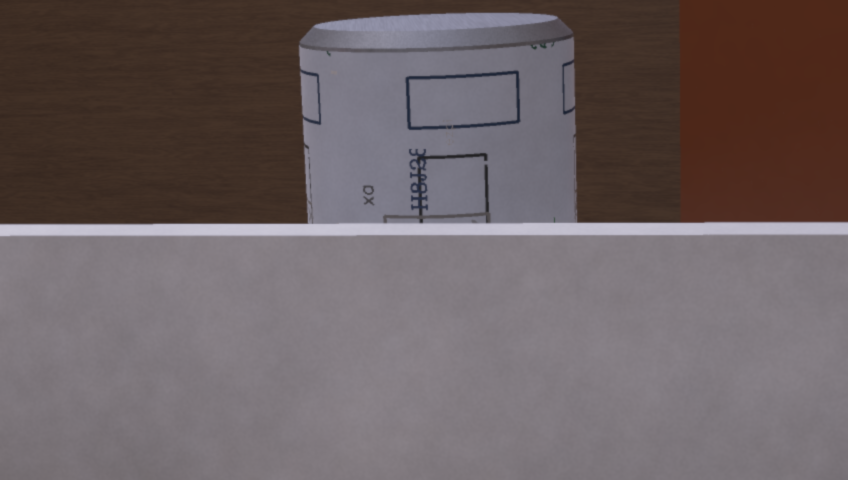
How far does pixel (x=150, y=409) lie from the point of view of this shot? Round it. 0.3 m
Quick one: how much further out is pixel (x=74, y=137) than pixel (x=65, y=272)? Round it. 3.2 m
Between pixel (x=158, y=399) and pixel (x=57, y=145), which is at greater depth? pixel (x=57, y=145)
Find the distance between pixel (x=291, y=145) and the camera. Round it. 3.4 m
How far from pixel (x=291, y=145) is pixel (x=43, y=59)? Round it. 0.6 m
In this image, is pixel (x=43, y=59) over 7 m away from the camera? no
